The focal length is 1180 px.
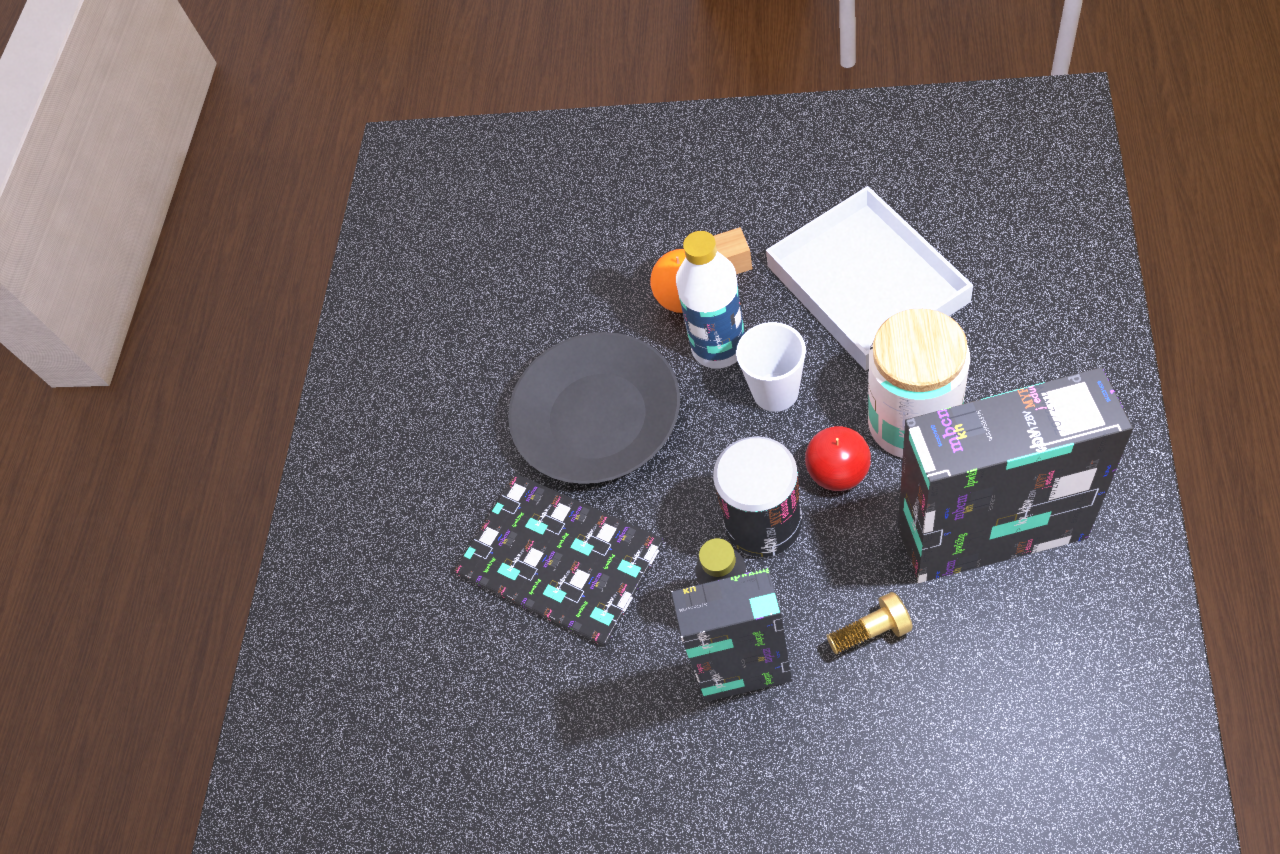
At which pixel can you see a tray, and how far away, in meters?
(865, 271), 1.247 meters

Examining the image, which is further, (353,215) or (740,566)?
(353,215)

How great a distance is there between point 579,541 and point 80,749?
1.087 metres

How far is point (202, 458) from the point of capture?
2011 mm

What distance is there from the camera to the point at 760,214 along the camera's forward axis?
1.311 m

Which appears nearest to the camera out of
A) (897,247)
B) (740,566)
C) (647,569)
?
(740,566)

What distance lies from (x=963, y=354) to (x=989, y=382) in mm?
155

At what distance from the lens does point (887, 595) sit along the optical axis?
3.413 feet

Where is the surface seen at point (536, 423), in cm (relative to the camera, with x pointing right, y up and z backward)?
(-10.7, 0.4, -121.3)

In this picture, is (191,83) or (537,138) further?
(191,83)

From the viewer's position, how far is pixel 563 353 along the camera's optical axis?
48.75 inches

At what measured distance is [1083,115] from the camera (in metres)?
1.306

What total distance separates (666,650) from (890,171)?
59.9 centimetres

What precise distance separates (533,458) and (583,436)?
0.059m

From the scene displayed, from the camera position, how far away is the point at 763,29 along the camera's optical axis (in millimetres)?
2297

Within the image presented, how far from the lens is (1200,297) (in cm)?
185.2

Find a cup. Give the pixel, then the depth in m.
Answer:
[771,360], 1.187 m

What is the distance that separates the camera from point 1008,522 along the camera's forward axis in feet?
3.267

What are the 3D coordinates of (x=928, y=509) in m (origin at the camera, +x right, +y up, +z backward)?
(0.230, -0.066, -0.938)
